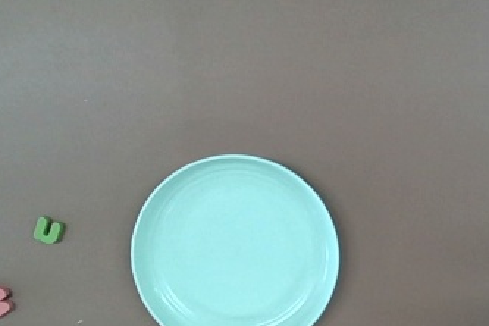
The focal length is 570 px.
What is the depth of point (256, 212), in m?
0.555
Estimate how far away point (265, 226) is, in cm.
55.7
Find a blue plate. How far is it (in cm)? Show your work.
Position in the image: (234, 240)
Edge pixels: (132, 255), (338, 255)
Apparent size = 338 - 132 = 206 px
Actual size: about 19.8 cm
Depth = focal length * actual size / apparent size = 570 * 19.8 / 206 = 54.8 cm
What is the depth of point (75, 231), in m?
0.567
